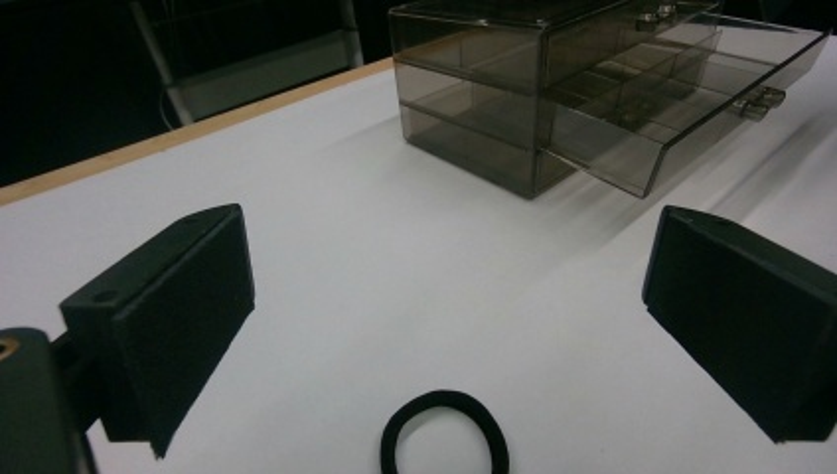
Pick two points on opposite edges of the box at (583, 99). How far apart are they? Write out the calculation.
Real size ≈ 24.8 cm
Endpoints: (399, 99), (782, 99)
Size in pixels = 782 − 399 = 383 px
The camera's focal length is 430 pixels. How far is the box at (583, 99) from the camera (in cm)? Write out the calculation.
Depth = focal length × real size / size in pixels = 430 × 24.8 / 383 = 27.8 cm
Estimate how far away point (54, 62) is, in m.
1.46
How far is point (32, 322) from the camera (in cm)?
24.0
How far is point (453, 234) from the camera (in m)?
0.26
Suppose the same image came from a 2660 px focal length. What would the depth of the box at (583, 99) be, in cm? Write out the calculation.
Depth = focal length × real size / size in pixels = 2660 × 24.8 / 383 = 172.2 cm
